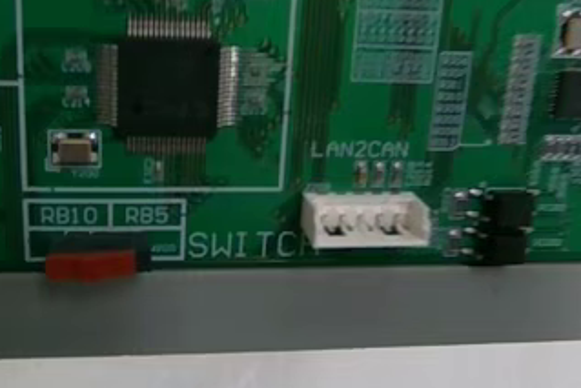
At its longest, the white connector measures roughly 0.5 in.
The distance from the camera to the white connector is 3.0 in.
